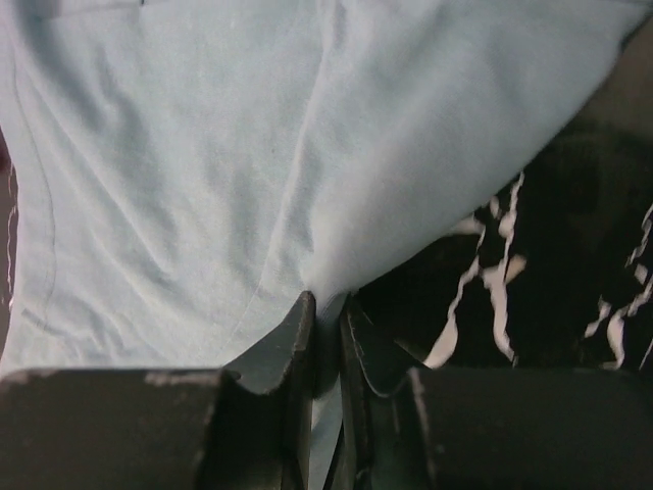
* **less depth (point 73,241 vs point 398,132):** point 398,132
* **range to point 468,18 (cm):** 12.1
* **depth diff point 174,355 - point 410,200 (cm):** 7.1
* **point 122,28/point 553,153 closer to camera:** point 553,153
